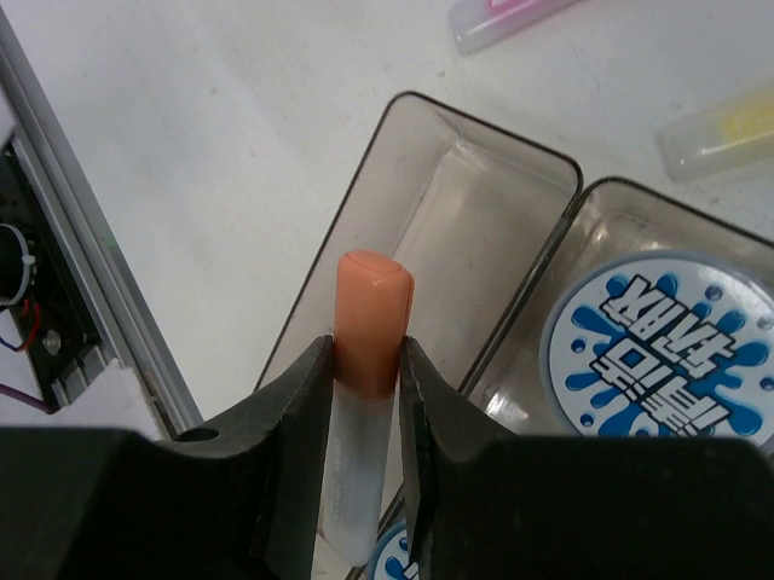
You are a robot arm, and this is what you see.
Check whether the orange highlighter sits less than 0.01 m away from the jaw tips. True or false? False.
